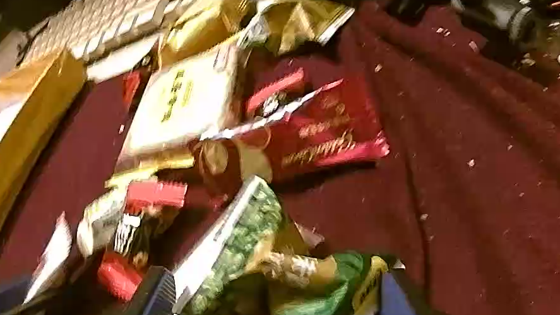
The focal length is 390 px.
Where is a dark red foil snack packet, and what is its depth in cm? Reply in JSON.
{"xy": [332, 127], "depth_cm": 16.1}
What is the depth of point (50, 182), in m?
0.272
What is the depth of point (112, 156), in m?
0.251
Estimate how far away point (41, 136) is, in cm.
30.0
